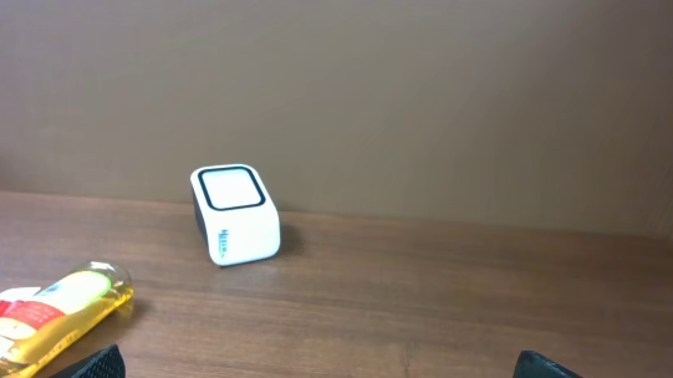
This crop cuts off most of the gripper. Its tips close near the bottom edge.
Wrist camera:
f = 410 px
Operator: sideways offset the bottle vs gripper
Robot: Looks like 0.230 metres to the left.
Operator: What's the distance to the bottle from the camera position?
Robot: Looks like 0.298 metres.
